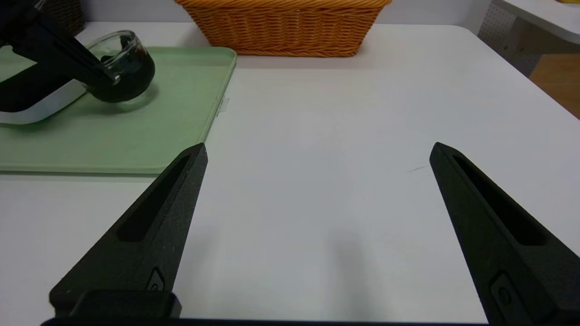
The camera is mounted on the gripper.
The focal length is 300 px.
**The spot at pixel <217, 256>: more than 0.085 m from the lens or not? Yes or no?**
Yes.

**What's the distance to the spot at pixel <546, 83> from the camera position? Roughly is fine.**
1.86 m.

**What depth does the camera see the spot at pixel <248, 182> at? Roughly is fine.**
0.26 m.

